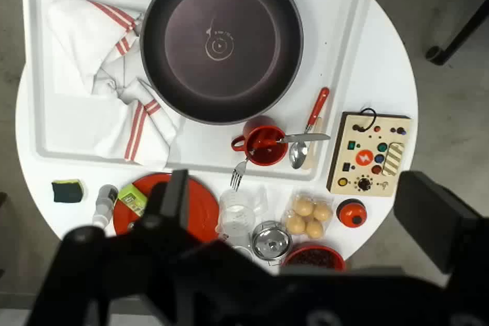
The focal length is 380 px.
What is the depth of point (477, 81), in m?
1.61
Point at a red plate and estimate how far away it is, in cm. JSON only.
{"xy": [203, 205], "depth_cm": 89.2}
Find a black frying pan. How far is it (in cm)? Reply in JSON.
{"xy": [221, 33], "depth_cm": 75.4}
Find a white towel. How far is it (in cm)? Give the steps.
Location: (92, 26)
Endpoints: (90, 1), (149, 168)
Size in pixels = √((149 - 90)² + (168 - 1)²) = 177 px
True size ≈ 35.7 cm
Distance = focal length · true size / size in pixels = 380 · 35.7 / 177 = 76.6 cm
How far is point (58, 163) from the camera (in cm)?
84.8
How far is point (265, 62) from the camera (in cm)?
77.5
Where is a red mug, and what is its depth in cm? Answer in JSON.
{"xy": [261, 129], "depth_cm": 78.3}
